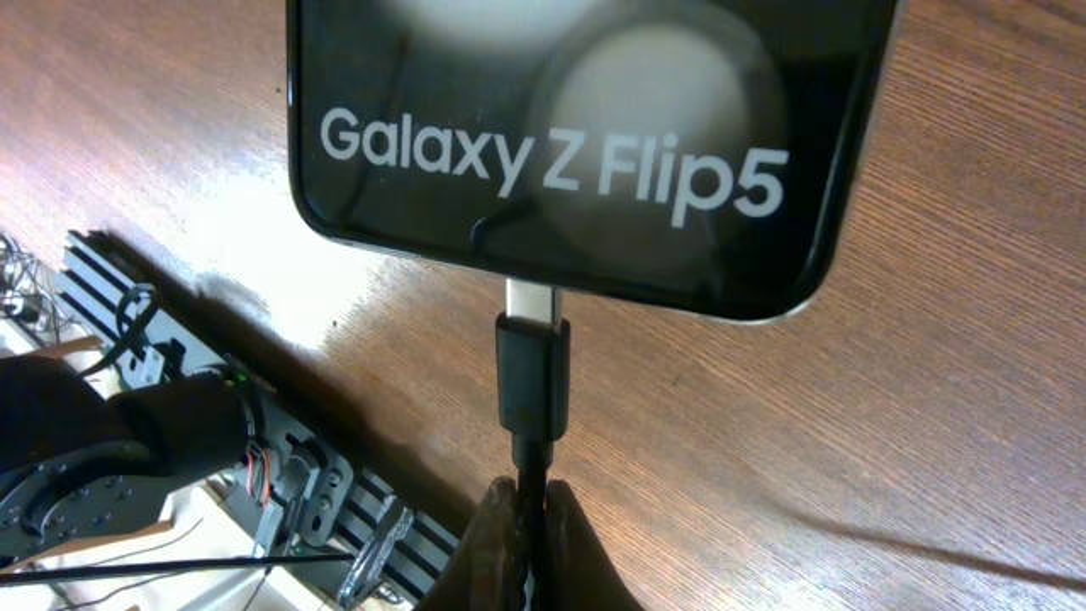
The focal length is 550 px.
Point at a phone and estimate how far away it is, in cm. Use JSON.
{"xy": [601, 146], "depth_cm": 6.2}
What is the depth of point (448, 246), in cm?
7.1
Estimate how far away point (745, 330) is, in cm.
26.0
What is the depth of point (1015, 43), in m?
0.208
